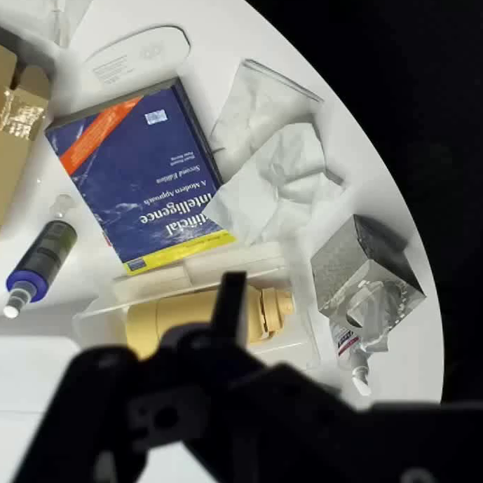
[request] Which side of the photo, bottom or top, should a crop start from so that the blue book disappears before the bottle seen at (29, 280)?
[A] top
[B] bottom
[reply] [A]
[request] Which way, right or left, would the blue book travel in the picture if someone kicked it straight at the bottle seen at (29, 280)?
[A] right
[B] left
[reply] [B]
[request] If you cropped rows off the bottom of the photo one at a time, which of the blue book or the bottle seen at (29, 280) would disappear first?
[A] the blue book
[B] the bottle
[reply] [B]
[request] With zero at the image's left edge, would a horizontal ruler reading at the blue book exceed one at the bottle seen at (29, 280)?
[A] no
[B] yes
[reply] [B]
